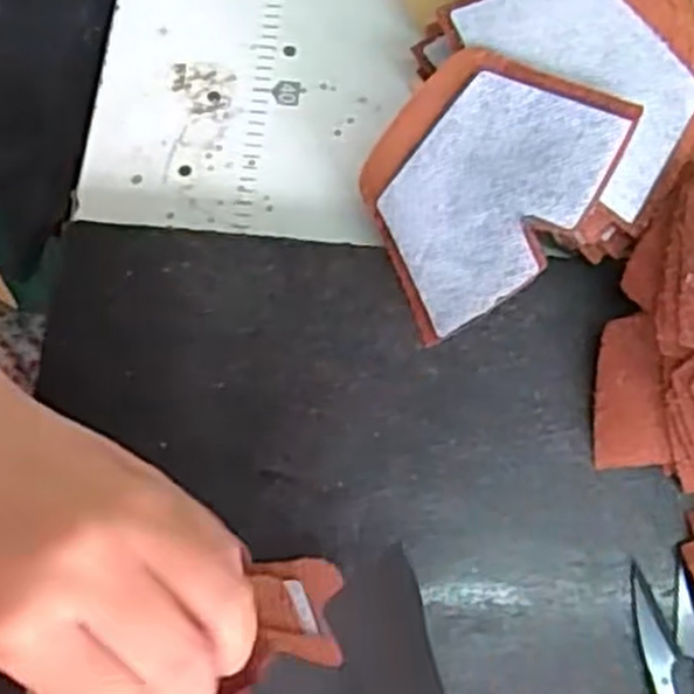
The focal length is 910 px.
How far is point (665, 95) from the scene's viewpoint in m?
0.311

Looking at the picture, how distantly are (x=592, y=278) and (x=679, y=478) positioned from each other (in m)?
0.081

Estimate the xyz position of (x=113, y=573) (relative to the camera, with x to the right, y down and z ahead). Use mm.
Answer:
(-60, 58, 252)

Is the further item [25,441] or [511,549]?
[511,549]

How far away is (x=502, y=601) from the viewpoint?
32.2 cm

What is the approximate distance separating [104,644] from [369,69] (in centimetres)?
24.3

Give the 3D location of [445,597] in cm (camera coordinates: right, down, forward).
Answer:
(3.5, 8.6, 32.3)

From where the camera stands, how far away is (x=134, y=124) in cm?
37.4

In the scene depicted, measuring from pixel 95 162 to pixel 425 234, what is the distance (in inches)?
5.50

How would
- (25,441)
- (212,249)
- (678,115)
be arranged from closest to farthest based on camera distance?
(25,441), (678,115), (212,249)

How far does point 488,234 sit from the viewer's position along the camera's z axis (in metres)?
0.321

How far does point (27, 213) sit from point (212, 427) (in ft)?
0.496

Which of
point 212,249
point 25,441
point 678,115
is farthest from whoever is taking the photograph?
point 212,249

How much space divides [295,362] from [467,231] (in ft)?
0.262

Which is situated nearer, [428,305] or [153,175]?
[428,305]

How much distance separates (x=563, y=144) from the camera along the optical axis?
30.8 cm

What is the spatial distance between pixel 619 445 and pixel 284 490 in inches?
4.78

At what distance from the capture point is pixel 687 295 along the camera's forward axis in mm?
301

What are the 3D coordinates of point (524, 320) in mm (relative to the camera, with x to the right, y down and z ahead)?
(67, -10, 340)

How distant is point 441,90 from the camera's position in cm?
32.5

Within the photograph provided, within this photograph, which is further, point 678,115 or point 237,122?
point 237,122

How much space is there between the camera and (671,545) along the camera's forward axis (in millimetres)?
322

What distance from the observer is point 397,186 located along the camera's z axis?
333 mm
